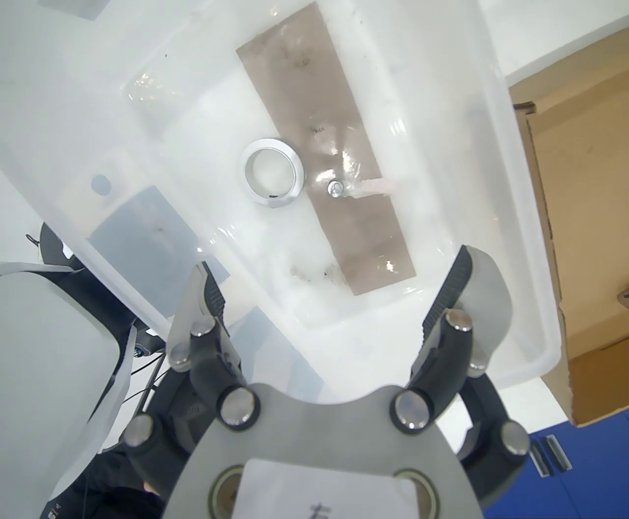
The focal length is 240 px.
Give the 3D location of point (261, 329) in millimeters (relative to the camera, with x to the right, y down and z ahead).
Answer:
(-64, 86, 246)

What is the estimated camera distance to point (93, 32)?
140 mm

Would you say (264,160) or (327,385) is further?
(327,385)

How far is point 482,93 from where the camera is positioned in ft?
0.263

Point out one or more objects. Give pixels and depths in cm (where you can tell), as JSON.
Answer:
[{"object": "small bolt", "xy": [336, 187], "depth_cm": 18.7}, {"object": "shiny metal ring", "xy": [295, 172]}, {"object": "flat brown strip", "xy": [323, 97], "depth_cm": 16.2}, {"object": "clear plastic bin", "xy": [492, 73]}]

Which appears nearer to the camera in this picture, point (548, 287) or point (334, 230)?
point (548, 287)

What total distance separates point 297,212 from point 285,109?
77mm

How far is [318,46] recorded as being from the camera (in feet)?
0.488

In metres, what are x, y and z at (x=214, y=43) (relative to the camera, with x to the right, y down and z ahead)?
(-0.073, -0.138, 0.148)

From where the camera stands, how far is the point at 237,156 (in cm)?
18.1

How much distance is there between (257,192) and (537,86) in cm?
18.1

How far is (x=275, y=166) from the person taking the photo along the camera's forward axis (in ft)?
0.595

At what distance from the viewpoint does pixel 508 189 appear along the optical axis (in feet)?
0.308

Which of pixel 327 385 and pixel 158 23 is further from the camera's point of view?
pixel 327 385

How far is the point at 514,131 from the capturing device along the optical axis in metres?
0.082

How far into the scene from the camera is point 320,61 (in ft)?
0.500

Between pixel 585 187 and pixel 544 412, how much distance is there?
1.094ft

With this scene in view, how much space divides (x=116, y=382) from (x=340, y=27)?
0.435 meters
